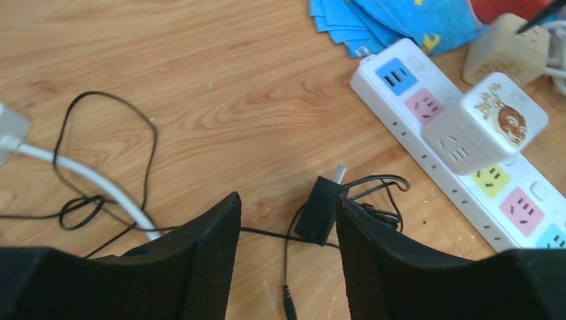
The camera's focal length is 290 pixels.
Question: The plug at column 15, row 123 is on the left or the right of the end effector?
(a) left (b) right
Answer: a

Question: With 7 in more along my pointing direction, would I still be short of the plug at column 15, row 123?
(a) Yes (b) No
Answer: b

